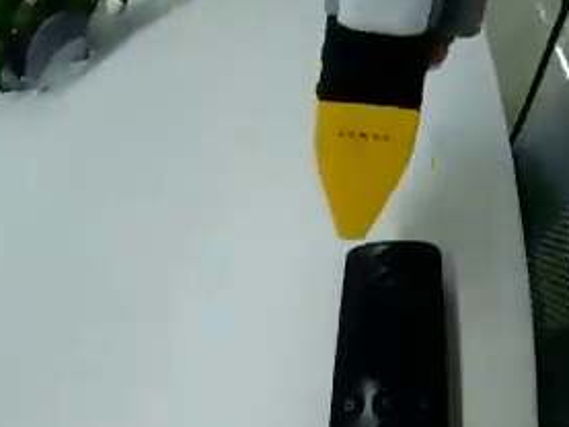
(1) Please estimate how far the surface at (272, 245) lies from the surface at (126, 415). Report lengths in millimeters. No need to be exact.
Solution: ~97 mm
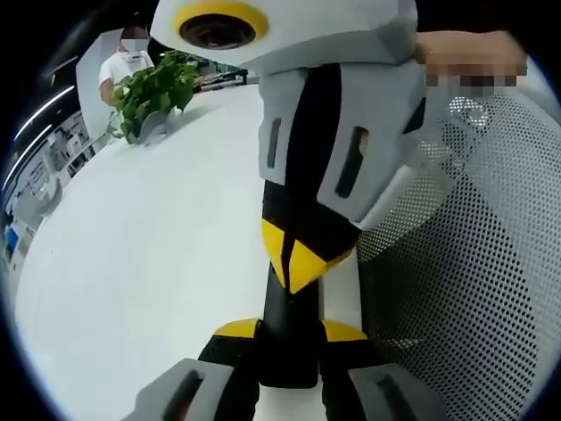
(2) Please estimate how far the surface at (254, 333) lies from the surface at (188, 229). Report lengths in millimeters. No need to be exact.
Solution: ~144 mm
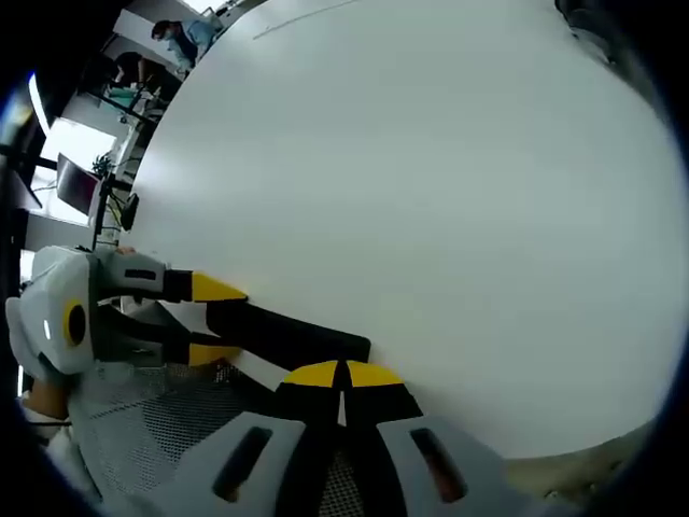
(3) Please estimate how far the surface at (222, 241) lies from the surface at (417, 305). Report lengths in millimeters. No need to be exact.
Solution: ~181 mm
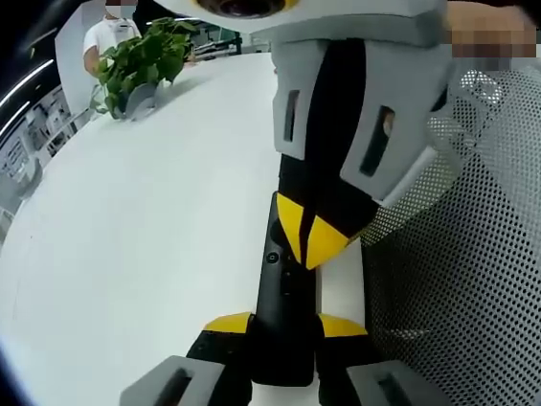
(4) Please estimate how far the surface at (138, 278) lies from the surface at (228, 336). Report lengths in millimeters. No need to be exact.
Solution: ~120 mm
